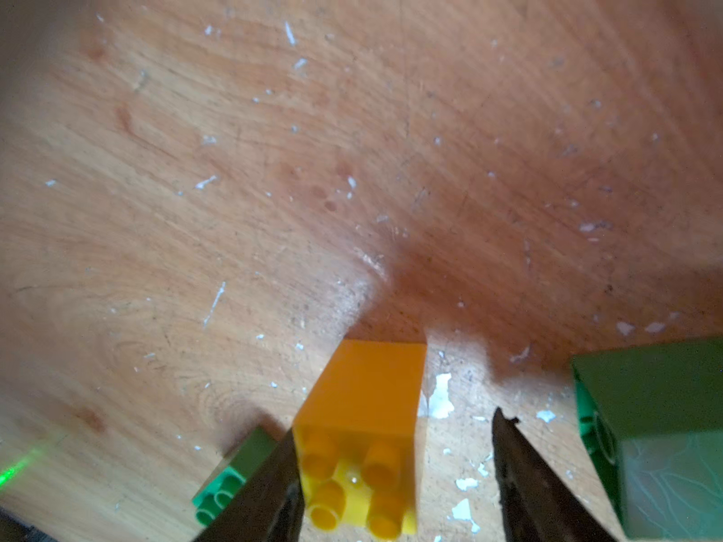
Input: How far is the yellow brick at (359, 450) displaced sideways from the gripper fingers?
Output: Just about 1.1 centimetres left.
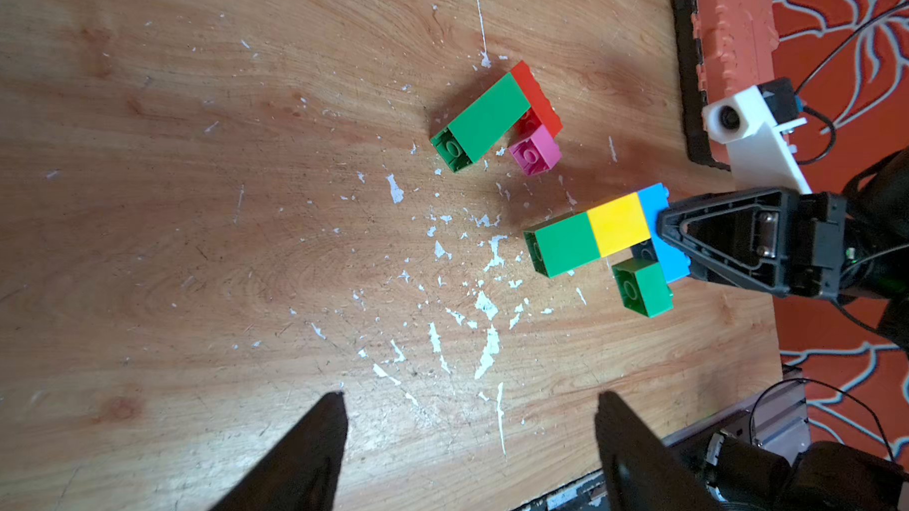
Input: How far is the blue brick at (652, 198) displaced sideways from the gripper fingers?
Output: Just about 12.8 centimetres right.
